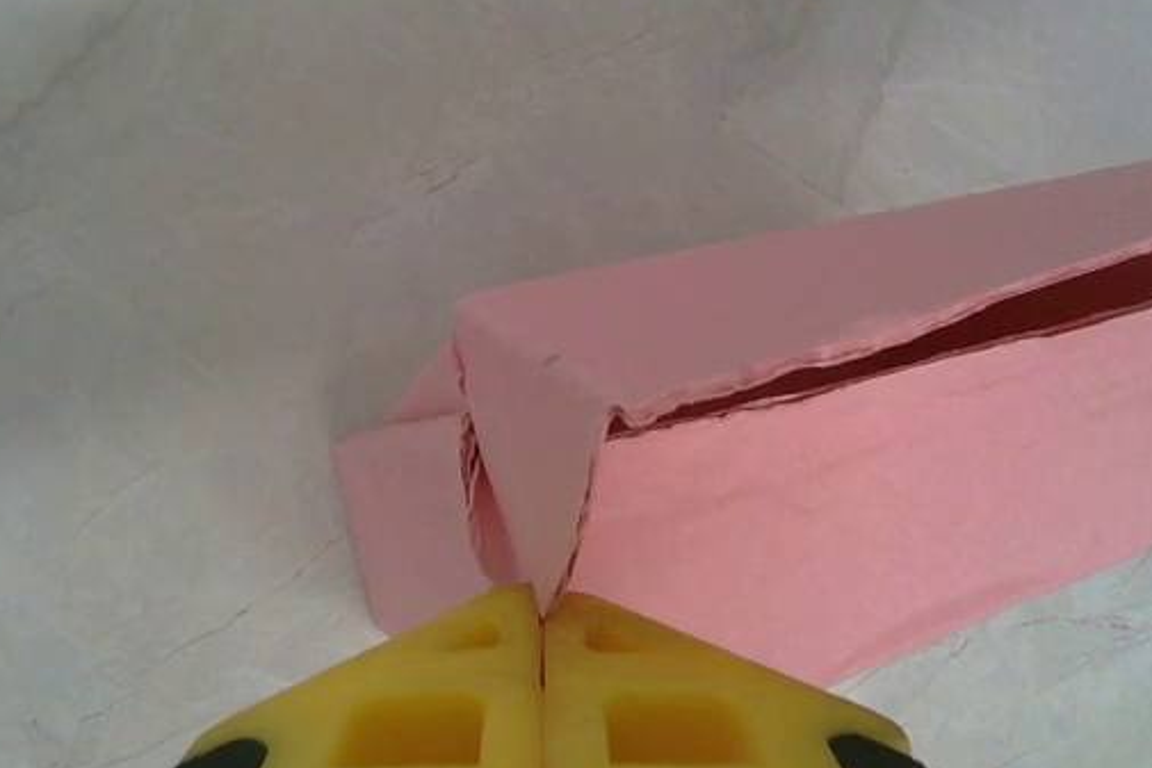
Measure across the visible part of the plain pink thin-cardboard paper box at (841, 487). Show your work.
Real span ≈ 5.9 cm
Endpoints: (792, 230), (875, 662)
Span in the image = sqrt((875 - 792)^2 + (662 - 230)^2) = 440 px
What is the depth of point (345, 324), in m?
0.196
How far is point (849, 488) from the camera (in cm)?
11.0
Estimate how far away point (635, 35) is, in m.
0.232
